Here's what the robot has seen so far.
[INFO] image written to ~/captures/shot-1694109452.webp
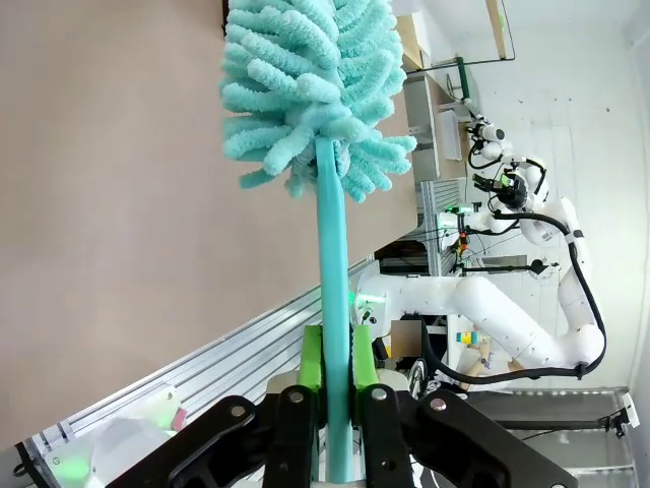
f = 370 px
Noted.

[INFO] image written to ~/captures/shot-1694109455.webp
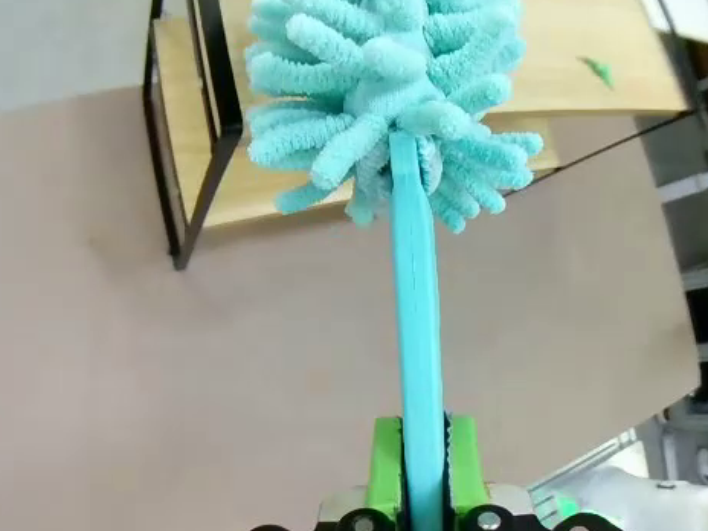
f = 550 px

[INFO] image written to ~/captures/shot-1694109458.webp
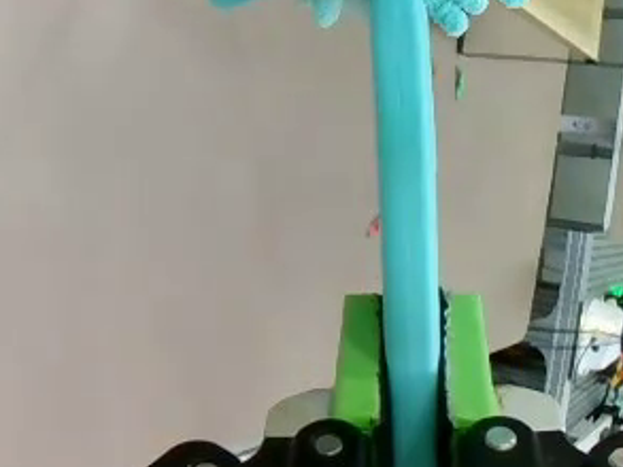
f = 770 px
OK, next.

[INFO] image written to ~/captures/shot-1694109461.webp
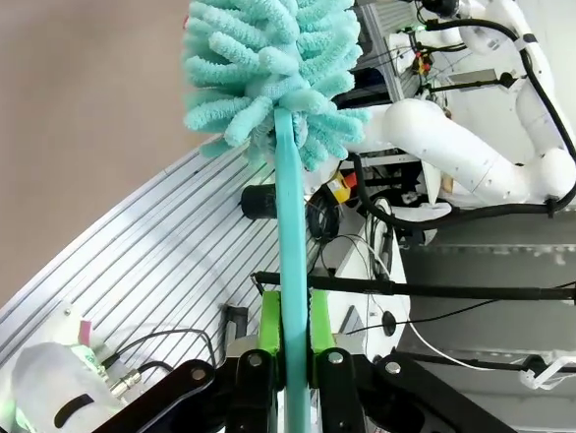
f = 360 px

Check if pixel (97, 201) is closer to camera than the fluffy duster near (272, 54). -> No
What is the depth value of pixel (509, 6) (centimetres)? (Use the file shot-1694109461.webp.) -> Roughly 63cm.
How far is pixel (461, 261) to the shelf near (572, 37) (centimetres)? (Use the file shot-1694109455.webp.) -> Looks like 37cm.
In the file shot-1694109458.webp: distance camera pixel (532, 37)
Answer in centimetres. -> That's 101cm.
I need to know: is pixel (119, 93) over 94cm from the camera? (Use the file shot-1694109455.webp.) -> No
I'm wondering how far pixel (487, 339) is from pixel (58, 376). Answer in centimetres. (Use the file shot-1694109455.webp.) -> I'd say 51cm.
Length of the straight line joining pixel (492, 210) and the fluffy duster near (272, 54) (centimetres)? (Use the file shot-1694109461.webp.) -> Estimated: 68cm.
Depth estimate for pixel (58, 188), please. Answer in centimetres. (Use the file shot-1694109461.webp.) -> I'd say 35cm.
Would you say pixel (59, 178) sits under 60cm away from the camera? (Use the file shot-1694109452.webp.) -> Yes
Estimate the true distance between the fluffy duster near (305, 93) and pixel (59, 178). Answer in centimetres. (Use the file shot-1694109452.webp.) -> ~27cm
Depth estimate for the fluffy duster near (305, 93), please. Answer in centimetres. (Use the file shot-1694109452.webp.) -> It's about 12cm away.
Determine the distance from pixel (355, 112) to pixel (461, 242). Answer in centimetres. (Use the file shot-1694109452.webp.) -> Looks like 251cm.
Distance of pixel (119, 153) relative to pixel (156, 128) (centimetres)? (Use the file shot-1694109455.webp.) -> Looks like 5cm.
